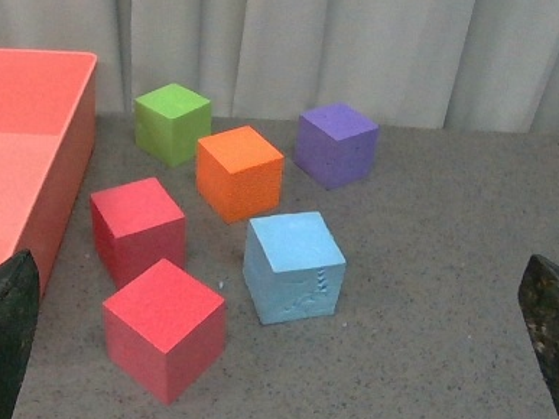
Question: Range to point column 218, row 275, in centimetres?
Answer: ~49.6 centimetres.

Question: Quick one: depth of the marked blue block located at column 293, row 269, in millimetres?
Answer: ~428 millimetres.

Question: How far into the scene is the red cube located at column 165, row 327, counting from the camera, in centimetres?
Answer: ~37.2 centimetres.

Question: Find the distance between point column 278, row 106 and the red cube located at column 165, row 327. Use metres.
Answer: ~0.409 metres.

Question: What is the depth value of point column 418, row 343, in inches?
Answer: ~18.3 inches.

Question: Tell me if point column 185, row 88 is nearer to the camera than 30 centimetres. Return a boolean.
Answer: False

